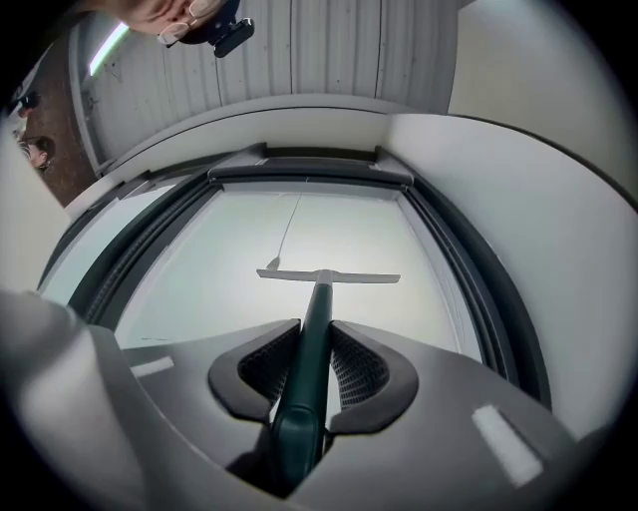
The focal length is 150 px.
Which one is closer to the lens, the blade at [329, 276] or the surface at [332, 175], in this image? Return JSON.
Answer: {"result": "blade at [329, 276]"}
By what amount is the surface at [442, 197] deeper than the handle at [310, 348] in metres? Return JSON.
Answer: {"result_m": 0.272}
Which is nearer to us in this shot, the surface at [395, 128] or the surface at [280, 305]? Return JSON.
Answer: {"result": "surface at [280, 305]"}
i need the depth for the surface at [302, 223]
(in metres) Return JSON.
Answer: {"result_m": 0.433}
